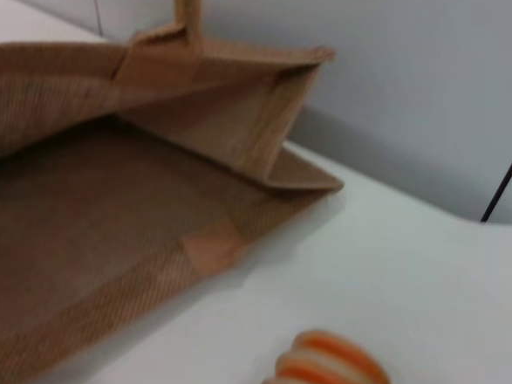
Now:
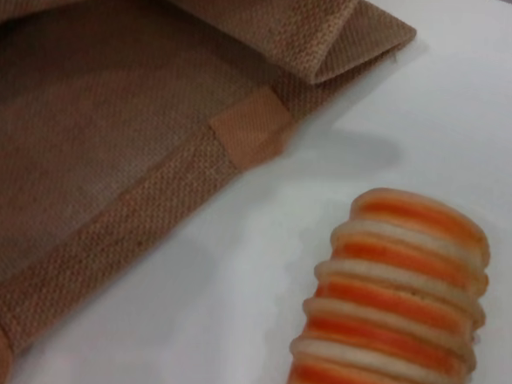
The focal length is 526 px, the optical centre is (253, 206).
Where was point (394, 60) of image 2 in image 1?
[327, 207]
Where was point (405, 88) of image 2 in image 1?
[333, 227]
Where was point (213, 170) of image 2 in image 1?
[178, 275]
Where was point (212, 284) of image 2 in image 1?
[167, 367]
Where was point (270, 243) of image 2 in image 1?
[218, 338]
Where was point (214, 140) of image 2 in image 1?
[181, 251]
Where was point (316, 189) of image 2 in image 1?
[258, 297]
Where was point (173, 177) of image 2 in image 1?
[145, 278]
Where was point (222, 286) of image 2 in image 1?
[175, 370]
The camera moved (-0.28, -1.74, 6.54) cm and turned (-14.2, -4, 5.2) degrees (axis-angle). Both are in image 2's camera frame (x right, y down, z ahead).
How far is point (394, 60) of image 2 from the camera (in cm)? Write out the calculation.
In image 1: (327, 207)
Lens distortion: small
With the camera's turn undone = (327, 207) rotated by (14.2, 4, -5.2) degrees = (362, 64)
Parallax in x = 362 − 394 = -32 px
Pixels from centre = 362 − 253 = 109 px
Depth = (focal length × move right − pixels from centre × move ahead) ÷ parallax = (526 × (-0.28) − 109 × 6.54) ÷ (-32) = (-147.28 − 712.86) ÷ (-32) = -860.14 ÷ (-32) = 26.9 cm
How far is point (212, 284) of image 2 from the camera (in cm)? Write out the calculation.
In image 1: (167, 367)
Lens distortion: small
With the camera's turn undone = (167, 367) rotated by (14.2, 4, -5.2) degrees = (216, 236)
Parallax in y = 236 − 284 = -48 px
Pixels from centre = 236 − 206 = 30 px
Depth = (focal length × move down − pixels from centre × move ahead) ÷ parallax = (526 × (-1.74) − 30 × 6.54) ÷ (-48) = (-915.24 − 196.2) ÷ (-48) = -1111.44 ÷ (-48) = 23.2 cm
